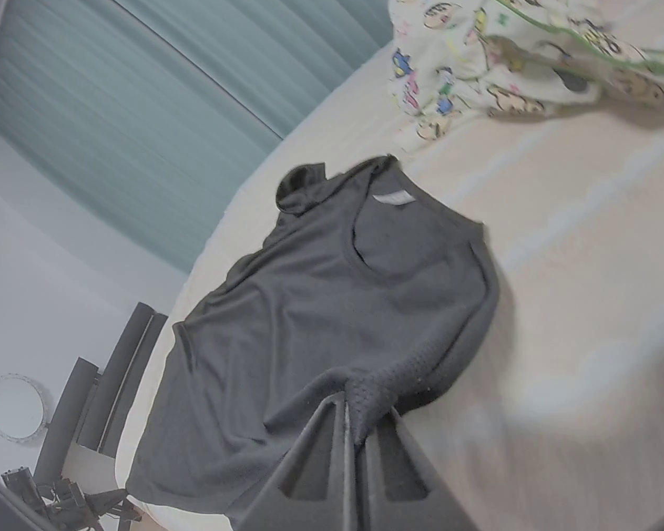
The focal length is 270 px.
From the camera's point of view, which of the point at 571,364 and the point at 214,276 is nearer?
the point at 571,364

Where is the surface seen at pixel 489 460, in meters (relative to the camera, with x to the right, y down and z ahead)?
(0.065, 0.084, 0.090)

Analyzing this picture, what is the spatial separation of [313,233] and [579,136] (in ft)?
0.909

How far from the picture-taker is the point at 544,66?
12.4 centimetres

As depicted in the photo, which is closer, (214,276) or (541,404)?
(541,404)

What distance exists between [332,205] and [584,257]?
0.270 metres

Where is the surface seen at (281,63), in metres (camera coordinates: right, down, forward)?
(-0.291, -1.099, 1.266)

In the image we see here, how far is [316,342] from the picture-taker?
208mm

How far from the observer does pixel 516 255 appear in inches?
5.21

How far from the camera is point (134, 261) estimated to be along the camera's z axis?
6.965ft

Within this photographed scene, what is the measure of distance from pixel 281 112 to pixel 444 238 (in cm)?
160.3

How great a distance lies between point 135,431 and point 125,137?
1909 mm

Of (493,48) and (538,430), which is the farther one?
(493,48)

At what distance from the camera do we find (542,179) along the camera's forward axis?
13.9 centimetres

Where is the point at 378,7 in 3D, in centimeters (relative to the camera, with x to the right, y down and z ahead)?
(22.0, -132.5, 104.3)

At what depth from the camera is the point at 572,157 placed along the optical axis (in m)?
0.127

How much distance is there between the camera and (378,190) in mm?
279

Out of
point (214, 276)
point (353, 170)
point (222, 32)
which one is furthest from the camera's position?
point (222, 32)

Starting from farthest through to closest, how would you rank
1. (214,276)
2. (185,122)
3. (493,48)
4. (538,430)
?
1. (185,122)
2. (214,276)
3. (493,48)
4. (538,430)

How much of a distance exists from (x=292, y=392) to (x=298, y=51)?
1618mm

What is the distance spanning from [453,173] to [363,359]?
0.539 feet

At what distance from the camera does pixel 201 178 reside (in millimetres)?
1786

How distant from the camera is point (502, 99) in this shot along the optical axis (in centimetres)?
16.3
